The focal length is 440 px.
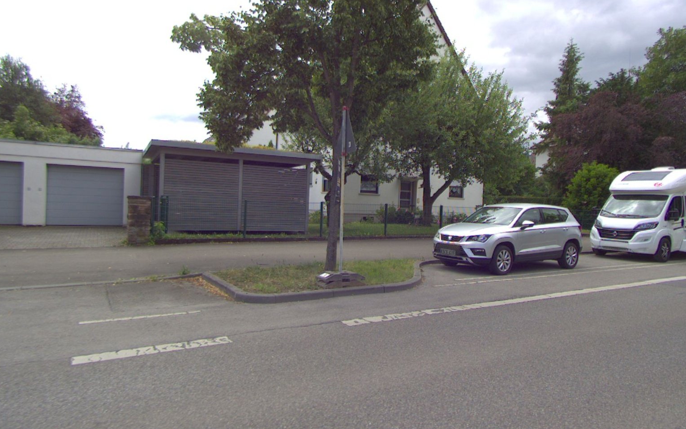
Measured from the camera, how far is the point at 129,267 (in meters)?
8.45

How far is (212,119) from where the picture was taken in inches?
346

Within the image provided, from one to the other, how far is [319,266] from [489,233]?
159 inches

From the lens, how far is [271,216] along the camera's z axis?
14.8m

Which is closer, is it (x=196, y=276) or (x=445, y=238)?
(x=196, y=276)

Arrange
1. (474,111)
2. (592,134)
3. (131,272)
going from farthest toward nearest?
(592,134) → (474,111) → (131,272)

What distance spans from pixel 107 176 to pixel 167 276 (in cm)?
933

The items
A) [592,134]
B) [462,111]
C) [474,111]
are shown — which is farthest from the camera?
[592,134]

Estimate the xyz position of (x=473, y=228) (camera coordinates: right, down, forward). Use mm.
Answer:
(2981, 304, 10126)

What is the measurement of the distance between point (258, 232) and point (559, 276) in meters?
8.27

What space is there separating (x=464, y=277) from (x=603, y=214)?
8274 millimetres

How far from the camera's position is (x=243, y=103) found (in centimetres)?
929

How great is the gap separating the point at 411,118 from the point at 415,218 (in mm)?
5068

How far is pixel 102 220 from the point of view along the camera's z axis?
15531 millimetres

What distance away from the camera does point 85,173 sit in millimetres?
15185

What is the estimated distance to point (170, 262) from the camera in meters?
9.07

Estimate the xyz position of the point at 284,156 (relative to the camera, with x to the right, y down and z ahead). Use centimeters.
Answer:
(-200, -191, 1489)

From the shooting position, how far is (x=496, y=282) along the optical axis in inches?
336

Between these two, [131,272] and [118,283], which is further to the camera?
[131,272]

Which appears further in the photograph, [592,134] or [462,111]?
[592,134]

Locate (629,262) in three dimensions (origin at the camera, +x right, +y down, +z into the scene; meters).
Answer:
(7.83, 1.26, 12.28)

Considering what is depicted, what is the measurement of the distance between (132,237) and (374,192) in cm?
1449

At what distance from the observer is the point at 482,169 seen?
60.1 feet
